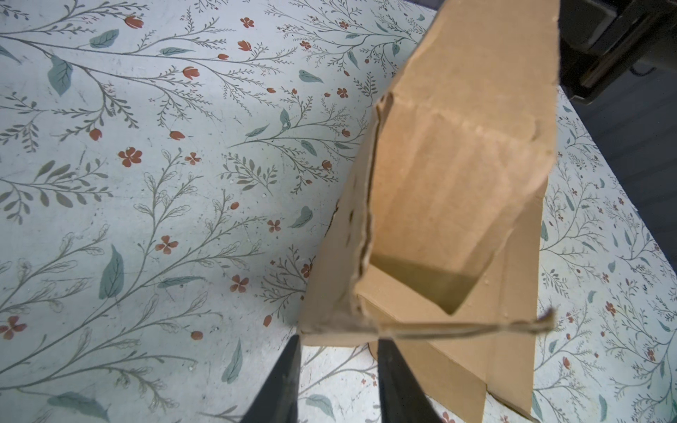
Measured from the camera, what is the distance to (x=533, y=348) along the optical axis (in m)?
0.258

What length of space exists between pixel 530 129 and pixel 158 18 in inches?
14.01

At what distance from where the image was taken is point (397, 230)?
0.082m

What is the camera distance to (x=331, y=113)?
293 millimetres

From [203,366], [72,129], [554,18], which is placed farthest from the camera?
[72,129]

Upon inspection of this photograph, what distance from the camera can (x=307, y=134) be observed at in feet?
0.882

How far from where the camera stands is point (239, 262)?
7.84 inches

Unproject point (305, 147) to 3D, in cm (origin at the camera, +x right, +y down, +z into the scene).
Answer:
(-3.7, -6.6, 26.2)

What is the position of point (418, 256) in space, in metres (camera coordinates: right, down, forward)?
(0.028, 0.015, 0.083)

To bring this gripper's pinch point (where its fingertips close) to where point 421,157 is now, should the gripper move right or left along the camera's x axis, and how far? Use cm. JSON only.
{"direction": "right", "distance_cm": 2.5}

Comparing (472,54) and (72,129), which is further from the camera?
(72,129)

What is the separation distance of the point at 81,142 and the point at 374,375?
0.300 meters

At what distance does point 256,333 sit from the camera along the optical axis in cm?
18.5

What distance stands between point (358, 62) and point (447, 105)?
0.328 metres

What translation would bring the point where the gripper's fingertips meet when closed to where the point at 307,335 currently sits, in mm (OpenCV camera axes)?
(-24, 42, 97)

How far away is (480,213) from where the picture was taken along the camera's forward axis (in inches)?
2.78

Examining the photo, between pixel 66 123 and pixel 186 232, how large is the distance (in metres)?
0.126

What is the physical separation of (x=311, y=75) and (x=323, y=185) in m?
0.145

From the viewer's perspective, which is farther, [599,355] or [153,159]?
[599,355]

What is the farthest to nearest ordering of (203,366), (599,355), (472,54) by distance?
(599,355)
(203,366)
(472,54)

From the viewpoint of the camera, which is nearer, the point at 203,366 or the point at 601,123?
the point at 203,366

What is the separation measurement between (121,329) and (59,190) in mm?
108

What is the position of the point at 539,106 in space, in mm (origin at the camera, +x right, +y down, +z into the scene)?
(60, -29, 70)

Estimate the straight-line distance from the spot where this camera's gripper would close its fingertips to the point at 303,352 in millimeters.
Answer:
115

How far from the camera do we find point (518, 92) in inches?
2.88

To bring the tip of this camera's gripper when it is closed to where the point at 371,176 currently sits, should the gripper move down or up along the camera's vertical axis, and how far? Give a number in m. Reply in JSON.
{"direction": "up", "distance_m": 0.061}

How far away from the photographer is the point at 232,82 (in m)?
0.259
